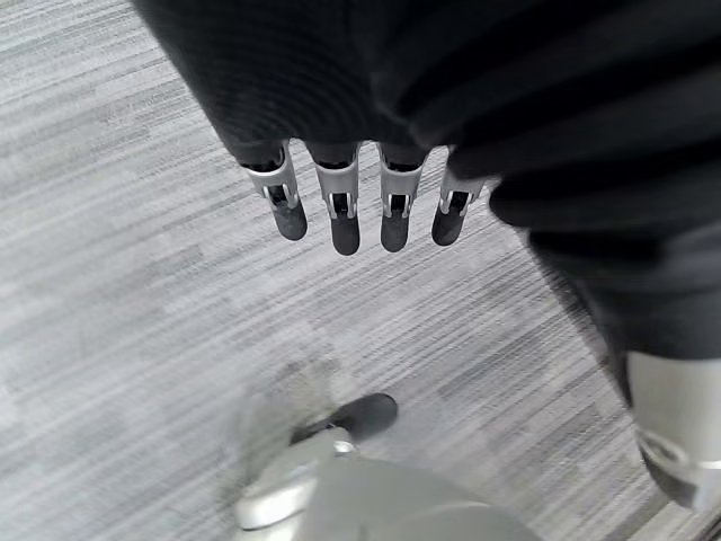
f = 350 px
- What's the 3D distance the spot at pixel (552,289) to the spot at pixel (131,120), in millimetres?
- 757 millimetres
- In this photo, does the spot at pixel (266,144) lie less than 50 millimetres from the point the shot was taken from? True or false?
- false
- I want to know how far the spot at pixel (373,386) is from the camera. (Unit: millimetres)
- 545 millimetres
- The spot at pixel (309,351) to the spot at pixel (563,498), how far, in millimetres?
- 461 millimetres
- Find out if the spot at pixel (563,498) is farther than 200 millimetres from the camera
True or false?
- true
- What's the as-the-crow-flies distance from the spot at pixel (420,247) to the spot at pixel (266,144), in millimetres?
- 522 millimetres
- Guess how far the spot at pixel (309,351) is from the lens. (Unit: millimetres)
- 543 millimetres
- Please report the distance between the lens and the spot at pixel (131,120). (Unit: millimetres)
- 572 millimetres
